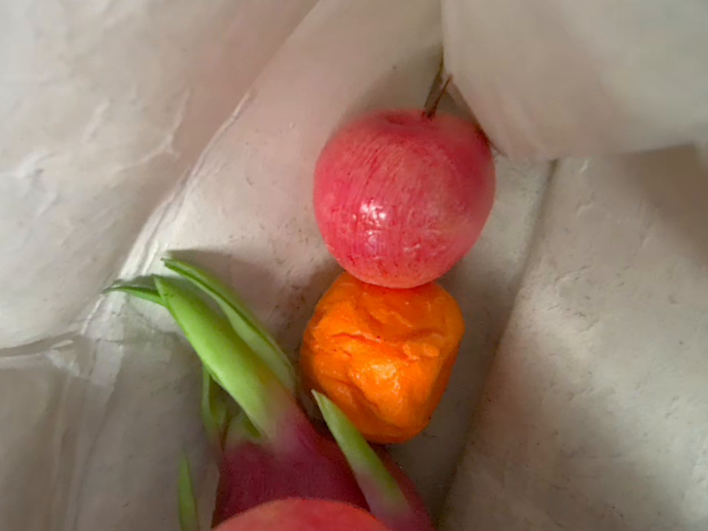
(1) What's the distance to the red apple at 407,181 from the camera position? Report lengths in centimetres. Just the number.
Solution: 18.2
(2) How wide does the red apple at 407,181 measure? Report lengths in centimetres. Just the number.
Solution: 6.2
